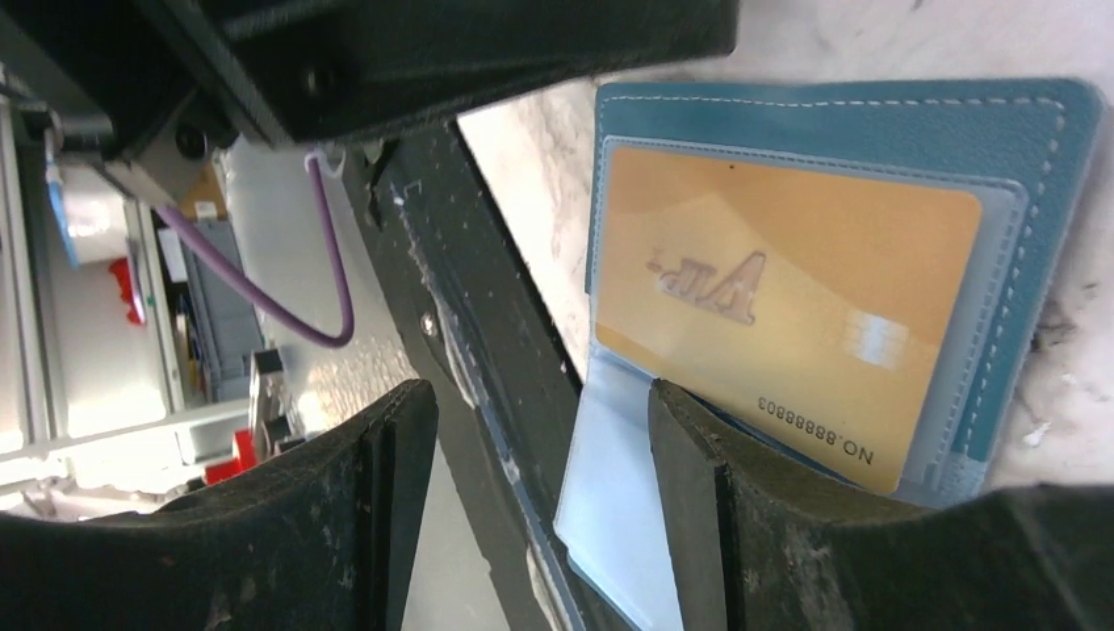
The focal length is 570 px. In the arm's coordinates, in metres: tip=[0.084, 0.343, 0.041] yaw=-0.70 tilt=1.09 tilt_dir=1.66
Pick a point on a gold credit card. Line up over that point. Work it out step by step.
Gold credit card: at (783, 270)
Spot straight below the gripper: (610, 374)
Offset right in the image ≈ 0.053 m
Offset up in the image ≈ 0.034 m
Image right, in the arm's axes = (cos(yaw), sin(yaw)) = (cos(-0.70), sin(-0.70)) = (0.765, -0.644)
Image up, in the arm's axes = (-sin(yaw), cos(yaw)) = (0.644, 0.765)
Move = offset right · image right + offset up · image up = 0.053 · (0.765, -0.644) + 0.034 · (0.644, 0.765) = (0.062, -0.008) m
New position = tip + move = (0.084, 0.343) + (0.062, -0.008) = (0.146, 0.335) m
Length of the move = √(0.062² + (-0.008)²) = 0.063 m
Lined up before moving (within 0.02 m)? 0.063 ≥ 0.02, so no
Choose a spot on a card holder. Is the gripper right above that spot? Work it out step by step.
Card holder: at (968, 150)
Spot straight below the gripper: (610, 374)
Offset right in the image ≈ 0.083 m
Offset up in the image ≈ 0.055 m
Image right, in the arm's axes = (cos(yaw), sin(yaw)) = (cos(-0.70), sin(-0.70)) = (0.765, -0.644)
Image up, in the arm's axes = (-sin(yaw), cos(yaw)) = (0.644, 0.765)
Move = offset right · image right + offset up · image up = 0.083 · (0.765, -0.644) + 0.055 · (0.644, 0.765) = (0.099, -0.011) m
New position = tip + move = (0.084, 0.343) + (0.099, -0.011) = (0.183, 0.332) m
Length of the move = √(0.099² + (-0.011)²) = 0.100 m
Lined up (within 0.02 m)? 0.100 ≥ 0.02, so no
